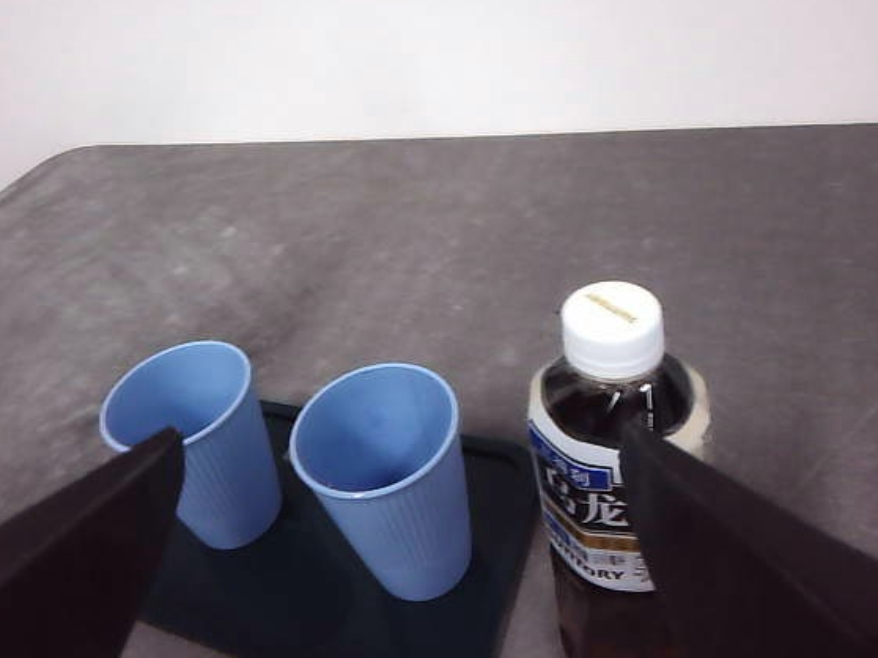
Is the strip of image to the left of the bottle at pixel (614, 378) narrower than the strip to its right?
No
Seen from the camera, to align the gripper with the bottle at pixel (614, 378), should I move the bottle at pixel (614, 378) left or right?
Left
